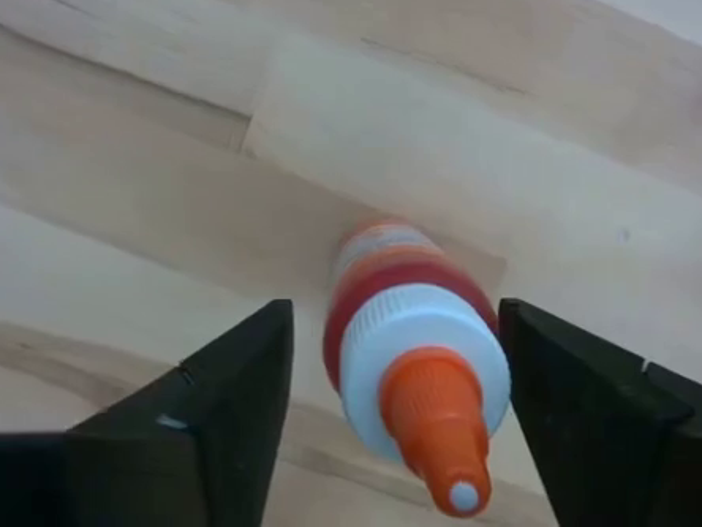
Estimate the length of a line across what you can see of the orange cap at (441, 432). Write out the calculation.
True size: about 1.2 cm
Edges: (396, 439), (485, 426)
Apparent size = sqrt((485 - 396)^2 + (439 - 426)^2) = 90 px
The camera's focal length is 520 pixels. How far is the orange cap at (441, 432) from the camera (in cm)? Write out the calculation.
Depth = focal length * true size / apparent size = 520 * 1.2 / 90 = 6.9 cm
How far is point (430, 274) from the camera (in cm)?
9.3
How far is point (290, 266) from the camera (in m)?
0.18
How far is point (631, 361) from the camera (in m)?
0.08
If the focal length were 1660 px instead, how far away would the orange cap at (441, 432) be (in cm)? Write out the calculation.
Depth = focal length * true size / apparent size = 1660 * 1.2 / 90 = 22.1 cm
